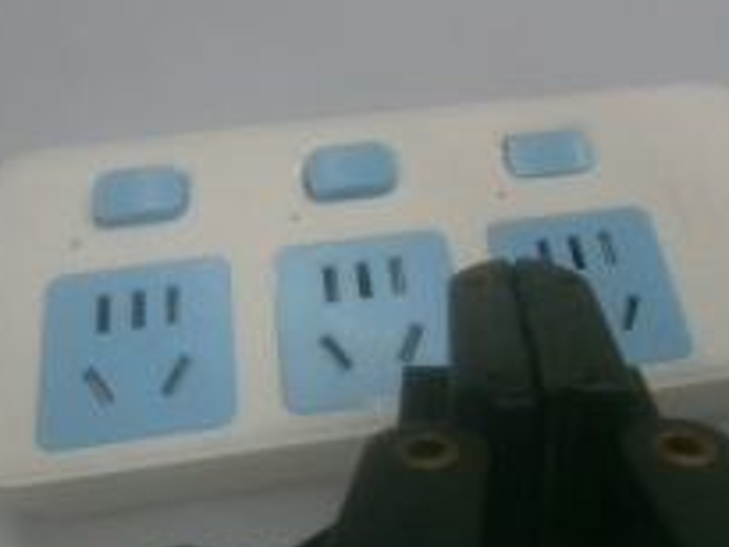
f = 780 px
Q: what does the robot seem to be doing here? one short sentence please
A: it seems to be reaching toward the right end of a power strip, maybe to press a switch.
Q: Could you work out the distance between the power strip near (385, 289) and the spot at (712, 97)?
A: 9.1 centimeters
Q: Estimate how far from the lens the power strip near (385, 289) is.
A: 15.0 centimeters
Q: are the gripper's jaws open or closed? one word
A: closed
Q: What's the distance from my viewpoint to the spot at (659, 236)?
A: 15.4 centimeters
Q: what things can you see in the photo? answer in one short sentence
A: a white power strip with blue sockets and switches, and a dark gripper in front of it.
